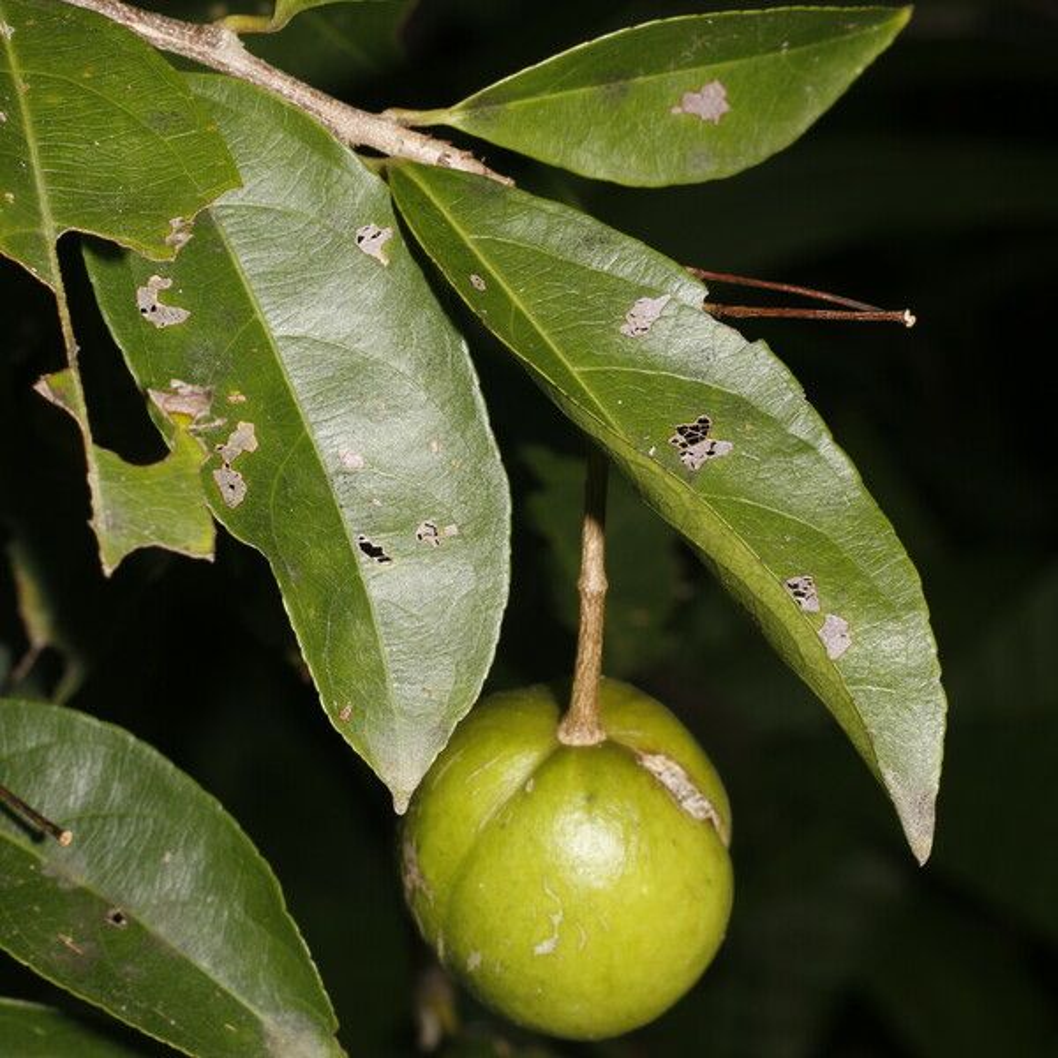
Input: How much distance separates the camera from the round green fruit at column 572, row 861?
Output: 247 mm
Input: What is the depth value of the green leaf at column 337, row 427?
Output: 230 mm
Input: Between the round green fruit at column 572, row 861 and the green leaf at column 337, row 427, how far is it?
Output: 51 mm
Input: I'd like the distance from the camera to the spot at column 515, row 739.
Output: 260 mm
Input: Does the gap between the lens and the spot at column 32, row 152 exceed 400 mm?
Output: no
